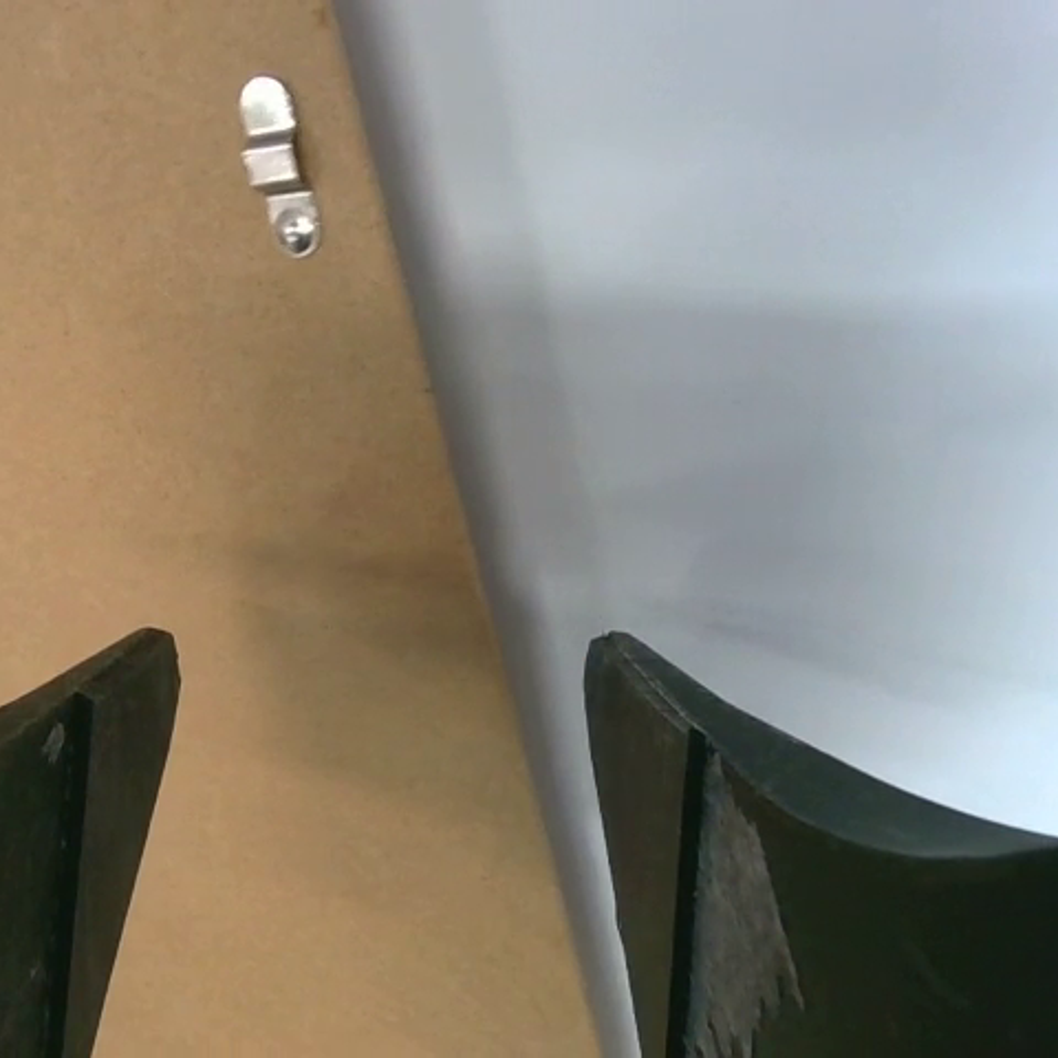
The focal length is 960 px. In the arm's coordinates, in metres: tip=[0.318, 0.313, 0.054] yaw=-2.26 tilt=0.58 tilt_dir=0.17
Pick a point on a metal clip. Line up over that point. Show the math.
Metal clip: pixel (270, 122)
Where the gripper would land: (429, 590)
Offset right in the picture ≈ -0.026 m
Offset up in the picture ≈ 0.074 m
Picture right, in the arm's axes = (cos(yaw), sin(yaw)) = (cos(-2.26), sin(-2.26)) = (-0.636, -0.772)
Picture up, in the arm's axes = (-sin(yaw), cos(yaw)) = (0.772, -0.636)
Move = offset right · picture right + offset up · picture up = -0.026 · (-0.636, -0.772) + 0.074 · (0.772, -0.636) = (0.074, -0.027) m
New position = tip + move = (0.318, 0.313) + (0.074, -0.027) = (0.392, 0.286) m
Length of the move = √(0.074² + (-0.027)²) = 0.079 m
Lined up before moving (within 0.02 m)? 0.079 ≥ 0.02, so no
